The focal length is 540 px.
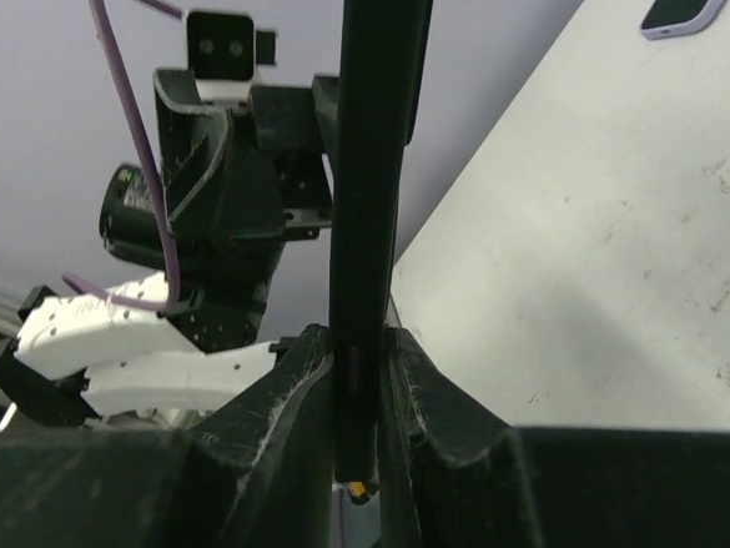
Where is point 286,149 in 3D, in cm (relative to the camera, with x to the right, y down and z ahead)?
(-4.4, -7.0, 30.4)

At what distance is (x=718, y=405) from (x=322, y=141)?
273 mm

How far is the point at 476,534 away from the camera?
0.043 m

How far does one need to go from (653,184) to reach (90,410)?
1.790ft

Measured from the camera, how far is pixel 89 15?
611 mm

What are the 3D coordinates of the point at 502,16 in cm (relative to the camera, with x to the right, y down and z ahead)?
(17.3, -32.4, 67.4)

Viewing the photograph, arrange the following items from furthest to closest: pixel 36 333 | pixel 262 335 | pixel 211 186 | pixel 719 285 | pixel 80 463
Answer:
pixel 262 335 → pixel 36 333 → pixel 719 285 → pixel 211 186 → pixel 80 463

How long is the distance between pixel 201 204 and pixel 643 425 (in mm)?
297

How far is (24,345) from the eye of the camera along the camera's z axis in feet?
1.573

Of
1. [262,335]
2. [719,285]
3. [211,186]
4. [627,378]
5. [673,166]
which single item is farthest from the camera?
[262,335]

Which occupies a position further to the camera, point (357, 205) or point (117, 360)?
point (117, 360)

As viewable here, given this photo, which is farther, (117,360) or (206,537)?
(117,360)

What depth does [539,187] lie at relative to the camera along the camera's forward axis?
1.814 ft

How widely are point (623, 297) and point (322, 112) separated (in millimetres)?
259

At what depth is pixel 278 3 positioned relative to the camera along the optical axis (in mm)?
635

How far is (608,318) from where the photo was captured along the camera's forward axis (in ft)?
1.318

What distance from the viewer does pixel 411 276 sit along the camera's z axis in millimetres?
721

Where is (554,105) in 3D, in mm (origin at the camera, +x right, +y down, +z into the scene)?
(210, -187, 595)

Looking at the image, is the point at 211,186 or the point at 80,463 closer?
the point at 80,463

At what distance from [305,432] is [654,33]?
545 mm

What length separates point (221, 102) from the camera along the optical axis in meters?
0.315

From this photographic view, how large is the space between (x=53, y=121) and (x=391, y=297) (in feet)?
1.582

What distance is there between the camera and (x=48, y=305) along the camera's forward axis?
50.2cm
